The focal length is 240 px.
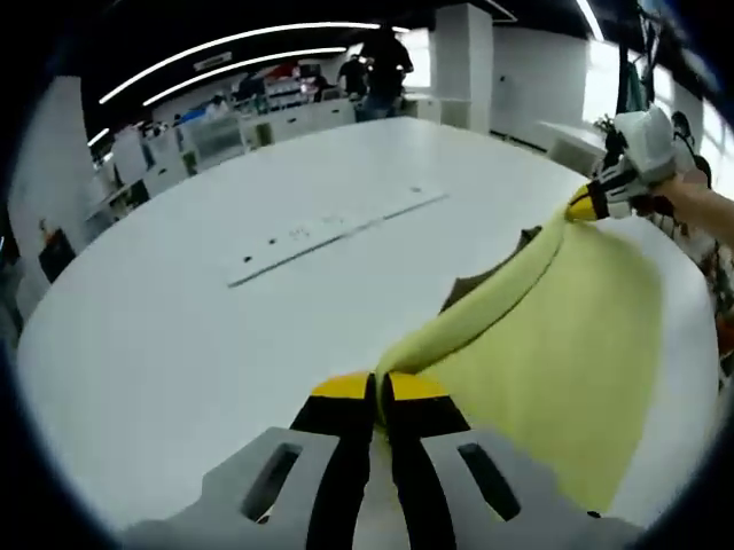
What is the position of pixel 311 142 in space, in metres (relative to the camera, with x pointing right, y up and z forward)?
(-0.182, 0.346, 0.588)

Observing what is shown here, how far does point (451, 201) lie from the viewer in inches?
11.59

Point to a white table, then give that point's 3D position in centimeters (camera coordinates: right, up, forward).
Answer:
(172, 321), at (-19.5, -5.0, 16.7)

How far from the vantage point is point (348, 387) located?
0.093 m

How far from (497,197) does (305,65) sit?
535.3 cm

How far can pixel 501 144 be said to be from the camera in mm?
553

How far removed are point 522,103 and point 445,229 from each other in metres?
4.906

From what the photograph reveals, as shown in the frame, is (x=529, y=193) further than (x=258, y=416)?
Yes

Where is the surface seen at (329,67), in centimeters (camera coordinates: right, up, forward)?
(-106.4, 448.0, 394.7)

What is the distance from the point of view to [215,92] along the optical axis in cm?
358.5

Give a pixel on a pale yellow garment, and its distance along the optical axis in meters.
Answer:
(551, 332), 0.141 meters

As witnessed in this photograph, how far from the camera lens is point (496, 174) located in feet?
1.217

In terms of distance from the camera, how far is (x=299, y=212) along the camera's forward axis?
29.0cm

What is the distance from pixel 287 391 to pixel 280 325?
0.053 metres

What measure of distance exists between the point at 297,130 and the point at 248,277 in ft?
6.698

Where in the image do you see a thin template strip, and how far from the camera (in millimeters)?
(314, 248), 235 millimeters

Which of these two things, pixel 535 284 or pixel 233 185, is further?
pixel 233 185

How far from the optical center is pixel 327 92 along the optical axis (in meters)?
3.155

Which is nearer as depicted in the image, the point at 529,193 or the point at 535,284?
the point at 535,284

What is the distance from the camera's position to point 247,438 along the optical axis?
104 millimetres
